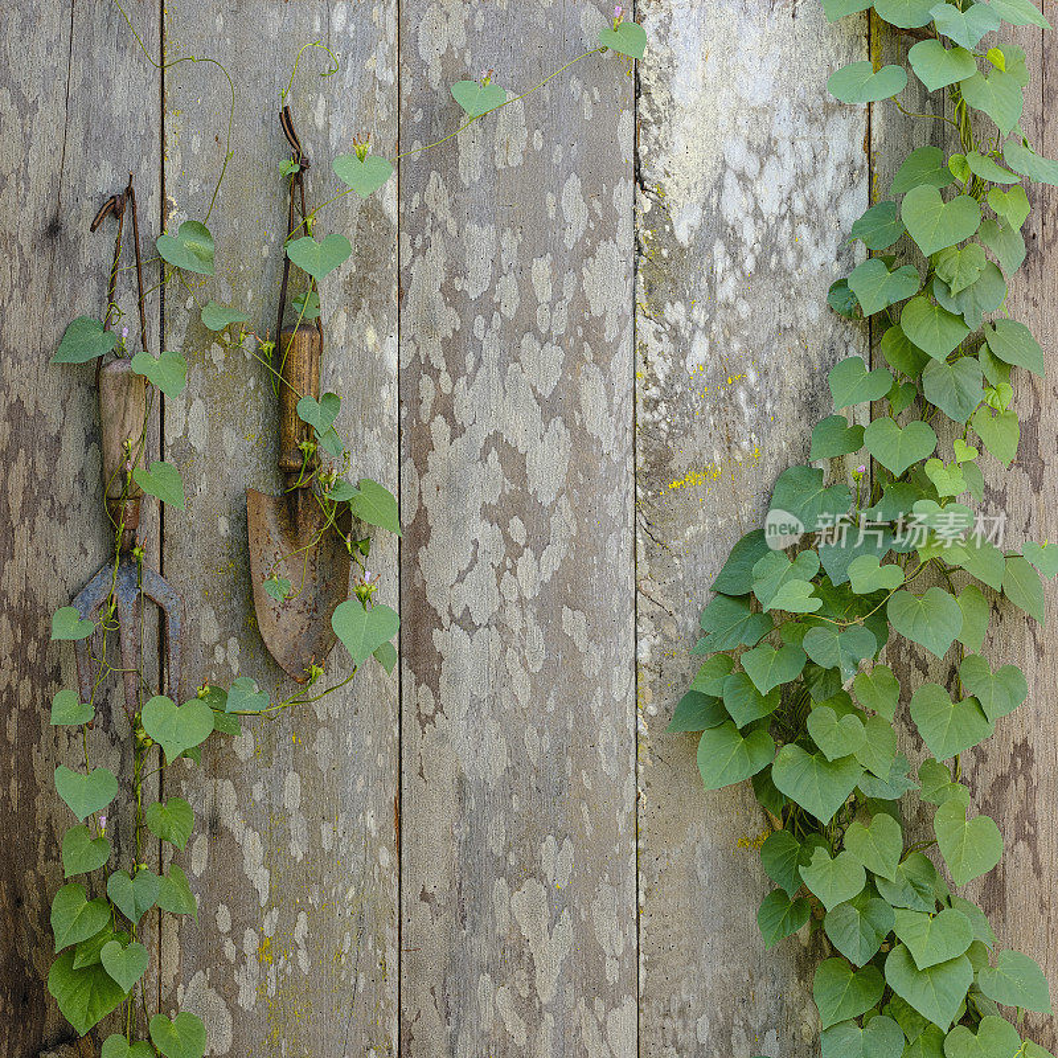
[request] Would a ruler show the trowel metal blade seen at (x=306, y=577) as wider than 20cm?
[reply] No
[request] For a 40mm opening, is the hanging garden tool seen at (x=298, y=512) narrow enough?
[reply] No
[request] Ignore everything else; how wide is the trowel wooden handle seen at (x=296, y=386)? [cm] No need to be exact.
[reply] About 3cm
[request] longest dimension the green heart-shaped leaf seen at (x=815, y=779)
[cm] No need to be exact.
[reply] About 6cm
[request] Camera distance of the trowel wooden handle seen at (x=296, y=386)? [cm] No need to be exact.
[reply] About 106cm
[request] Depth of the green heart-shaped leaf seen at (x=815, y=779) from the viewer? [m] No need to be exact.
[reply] About 1.03m
